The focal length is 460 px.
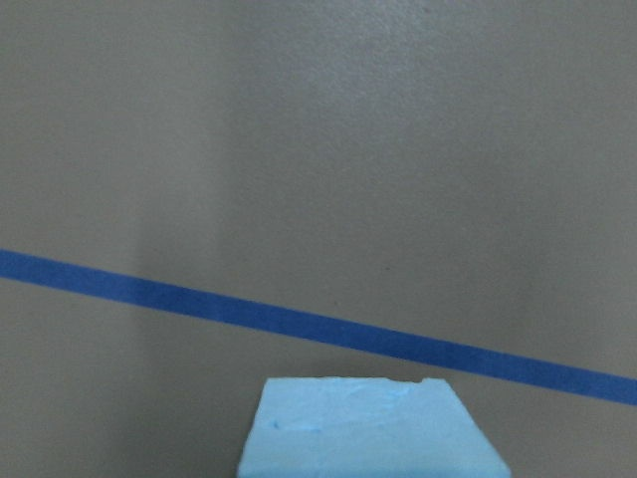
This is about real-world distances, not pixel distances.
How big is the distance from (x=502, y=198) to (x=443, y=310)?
51mm

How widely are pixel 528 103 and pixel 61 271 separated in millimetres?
197

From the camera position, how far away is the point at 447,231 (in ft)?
0.60

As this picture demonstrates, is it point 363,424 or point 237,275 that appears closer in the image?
point 363,424

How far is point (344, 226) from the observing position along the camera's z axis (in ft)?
0.60

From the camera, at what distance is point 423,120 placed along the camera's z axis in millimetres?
183

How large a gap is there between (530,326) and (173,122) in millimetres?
164

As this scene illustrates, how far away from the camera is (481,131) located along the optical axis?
18.3cm

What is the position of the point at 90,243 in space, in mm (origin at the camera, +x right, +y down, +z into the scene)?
(-90, 2, 181)

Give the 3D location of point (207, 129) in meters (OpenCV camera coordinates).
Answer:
(-0.044, -0.042, 0.181)

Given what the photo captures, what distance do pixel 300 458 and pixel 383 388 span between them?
0.05 meters

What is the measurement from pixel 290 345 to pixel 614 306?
0.13 m

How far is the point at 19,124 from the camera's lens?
0.590 ft

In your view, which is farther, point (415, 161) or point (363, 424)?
point (415, 161)

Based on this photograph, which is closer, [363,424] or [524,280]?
[363,424]

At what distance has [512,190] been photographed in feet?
0.60

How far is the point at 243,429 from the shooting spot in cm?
18.5

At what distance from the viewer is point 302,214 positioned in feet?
0.60

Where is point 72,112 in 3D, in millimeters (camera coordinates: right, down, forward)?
(-97, -49, 180)

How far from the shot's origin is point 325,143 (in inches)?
7.18

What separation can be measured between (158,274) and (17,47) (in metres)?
0.10
